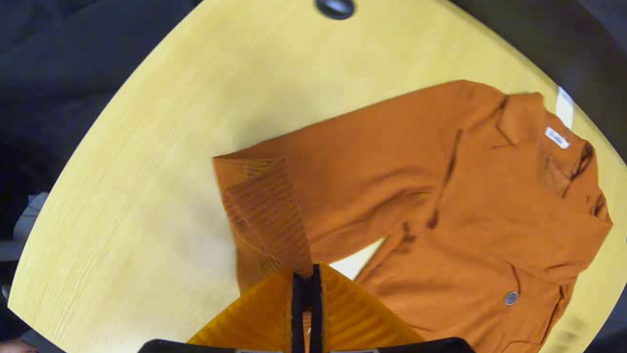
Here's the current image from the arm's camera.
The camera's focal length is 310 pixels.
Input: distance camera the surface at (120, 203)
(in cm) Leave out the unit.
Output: 26.2
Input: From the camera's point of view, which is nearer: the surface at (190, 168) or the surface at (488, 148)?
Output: surface at (190, 168)
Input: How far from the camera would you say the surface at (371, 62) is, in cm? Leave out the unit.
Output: 32.4
